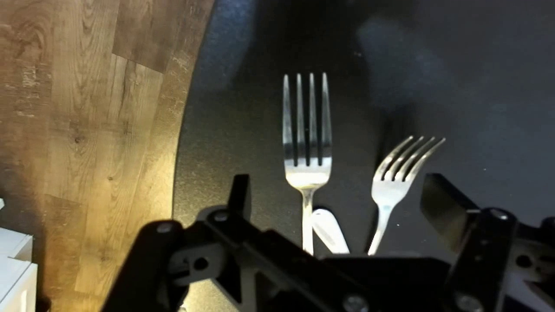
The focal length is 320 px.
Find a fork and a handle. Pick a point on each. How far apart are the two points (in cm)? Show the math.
Fork: pixel (308, 174), depth ≈ 17.7 cm
Handle: pixel (331, 232), depth ≈ 22.2 cm
Offset across the image ≈ 4.7 cm
Depth offset = 22.2 - 17.7 = 4.5 cm
Total distance = sqrt(offset across the image^2 + depth offset^2) = sqrt(4.7^2 + 4.5^2) = 6.5 cm
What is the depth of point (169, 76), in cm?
93.3
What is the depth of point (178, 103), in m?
0.98
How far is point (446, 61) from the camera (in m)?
0.16
